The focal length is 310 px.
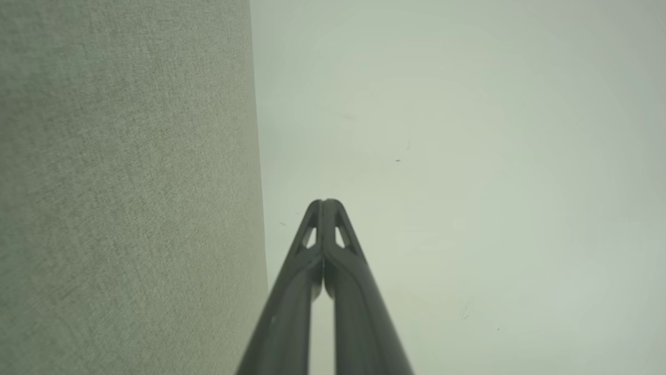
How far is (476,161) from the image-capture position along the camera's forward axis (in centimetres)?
53.4

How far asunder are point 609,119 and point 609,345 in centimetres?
51.9

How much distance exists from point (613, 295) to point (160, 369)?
2.585 ft

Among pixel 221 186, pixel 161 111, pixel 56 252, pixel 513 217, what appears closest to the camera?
pixel 56 252

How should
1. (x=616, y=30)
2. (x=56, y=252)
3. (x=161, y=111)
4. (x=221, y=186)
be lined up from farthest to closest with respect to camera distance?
1. (x=616, y=30)
2. (x=221, y=186)
3. (x=161, y=111)
4. (x=56, y=252)

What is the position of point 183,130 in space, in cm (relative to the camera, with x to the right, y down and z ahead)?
(-9.3, -3.5, 18.1)

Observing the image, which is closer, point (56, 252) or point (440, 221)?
point (56, 252)

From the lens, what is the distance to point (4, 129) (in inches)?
3.42

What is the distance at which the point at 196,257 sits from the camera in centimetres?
22.0

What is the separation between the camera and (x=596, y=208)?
53.5cm

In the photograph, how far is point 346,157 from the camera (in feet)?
1.872

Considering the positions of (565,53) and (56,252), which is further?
(565,53)

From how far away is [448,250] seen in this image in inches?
24.40

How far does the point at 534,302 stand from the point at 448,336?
200mm

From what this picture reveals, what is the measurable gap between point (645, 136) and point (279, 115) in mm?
617

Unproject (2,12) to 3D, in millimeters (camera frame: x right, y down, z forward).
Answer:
(-101, -54, 79)

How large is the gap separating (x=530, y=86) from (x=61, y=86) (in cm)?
56.3

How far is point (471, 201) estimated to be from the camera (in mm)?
566

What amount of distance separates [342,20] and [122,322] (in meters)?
0.484

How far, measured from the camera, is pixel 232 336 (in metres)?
0.320

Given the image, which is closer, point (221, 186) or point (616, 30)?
point (221, 186)

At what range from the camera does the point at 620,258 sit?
566 millimetres

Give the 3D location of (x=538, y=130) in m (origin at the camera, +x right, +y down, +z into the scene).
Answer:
(0.334, -0.093, 0.496)
